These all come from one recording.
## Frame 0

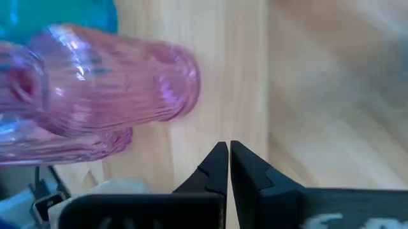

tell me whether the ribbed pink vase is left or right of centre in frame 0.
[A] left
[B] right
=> [A] left
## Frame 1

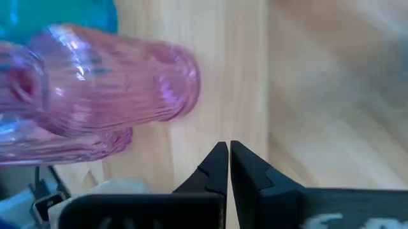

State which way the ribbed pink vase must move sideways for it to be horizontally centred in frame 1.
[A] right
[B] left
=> [A] right
